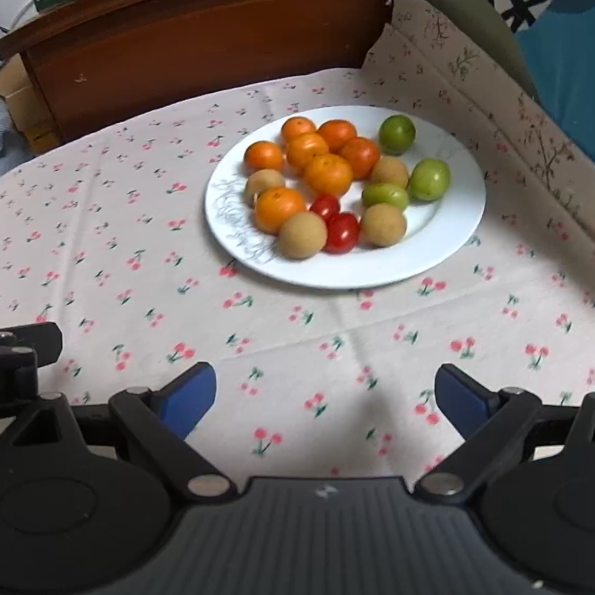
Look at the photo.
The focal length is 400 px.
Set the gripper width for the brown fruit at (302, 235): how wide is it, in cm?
Probably around 3.1 centimeters.

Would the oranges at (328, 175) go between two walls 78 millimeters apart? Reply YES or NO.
YES

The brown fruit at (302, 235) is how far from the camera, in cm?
22.9 centimeters or so.

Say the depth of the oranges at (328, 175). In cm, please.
Estimated at 26.4 centimeters.

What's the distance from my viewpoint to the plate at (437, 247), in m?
About 0.239 meters from the camera.

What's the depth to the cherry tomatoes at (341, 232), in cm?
The camera is 24.1 centimeters from the cherry tomatoes at (341, 232).

